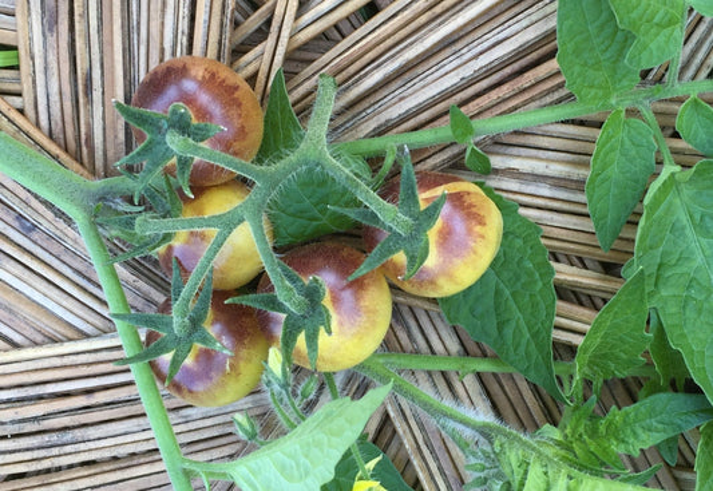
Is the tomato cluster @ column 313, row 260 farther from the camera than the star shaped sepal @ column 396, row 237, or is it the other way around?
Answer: the tomato cluster
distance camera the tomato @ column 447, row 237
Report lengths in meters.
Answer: 0.300 m
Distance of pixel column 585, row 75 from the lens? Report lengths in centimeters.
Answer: 31.2 cm
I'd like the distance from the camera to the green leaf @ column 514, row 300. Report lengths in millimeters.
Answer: 324 mm
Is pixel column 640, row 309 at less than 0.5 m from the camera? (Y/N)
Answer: Y
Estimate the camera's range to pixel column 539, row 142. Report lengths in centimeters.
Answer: 33.9 cm
